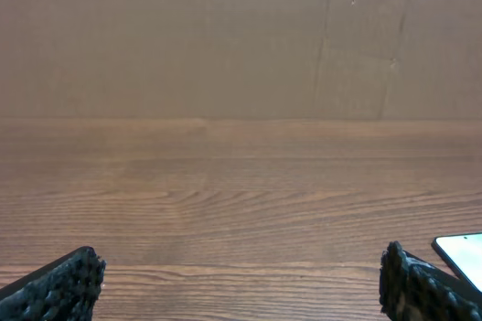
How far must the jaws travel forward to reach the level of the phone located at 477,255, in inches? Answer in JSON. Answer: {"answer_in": 6.2}
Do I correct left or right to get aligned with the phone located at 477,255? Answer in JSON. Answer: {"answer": "right"}
